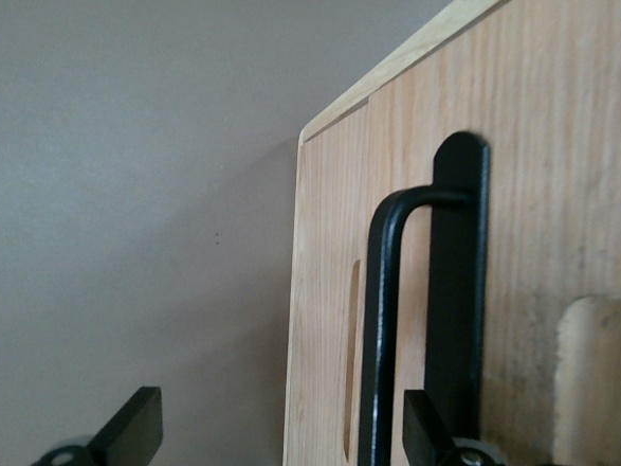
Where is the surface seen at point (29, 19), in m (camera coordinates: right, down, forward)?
(-0.216, -0.163, 0.317)

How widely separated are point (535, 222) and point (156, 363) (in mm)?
327

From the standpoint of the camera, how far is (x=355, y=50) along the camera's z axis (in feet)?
1.30

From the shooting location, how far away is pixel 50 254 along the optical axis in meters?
0.32

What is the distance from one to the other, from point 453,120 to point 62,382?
347 millimetres

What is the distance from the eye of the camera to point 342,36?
39.0cm

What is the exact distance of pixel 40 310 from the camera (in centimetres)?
32.1

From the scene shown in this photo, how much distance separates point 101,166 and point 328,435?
0.27 metres

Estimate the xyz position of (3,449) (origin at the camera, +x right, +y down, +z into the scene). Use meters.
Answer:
(-0.238, 0.168, 0.313)

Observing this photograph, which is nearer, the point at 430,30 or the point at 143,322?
the point at 430,30

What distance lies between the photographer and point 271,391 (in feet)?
1.25

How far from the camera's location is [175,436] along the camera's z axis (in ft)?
1.16

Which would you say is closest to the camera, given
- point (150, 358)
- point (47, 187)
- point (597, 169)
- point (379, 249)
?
point (597, 169)

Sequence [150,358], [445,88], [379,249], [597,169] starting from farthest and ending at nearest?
[150,358]
[445,88]
[379,249]
[597,169]

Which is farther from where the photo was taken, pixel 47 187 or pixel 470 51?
pixel 47 187

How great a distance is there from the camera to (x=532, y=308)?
0.368ft

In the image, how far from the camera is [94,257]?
333 millimetres

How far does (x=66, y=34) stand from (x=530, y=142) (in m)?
0.35

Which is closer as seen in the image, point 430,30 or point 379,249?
point 379,249

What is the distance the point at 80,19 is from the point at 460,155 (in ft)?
1.09

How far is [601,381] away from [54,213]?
0.36 meters

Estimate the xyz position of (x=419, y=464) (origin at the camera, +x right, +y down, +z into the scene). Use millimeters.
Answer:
(33, 69, 120)

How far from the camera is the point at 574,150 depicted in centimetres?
10.2
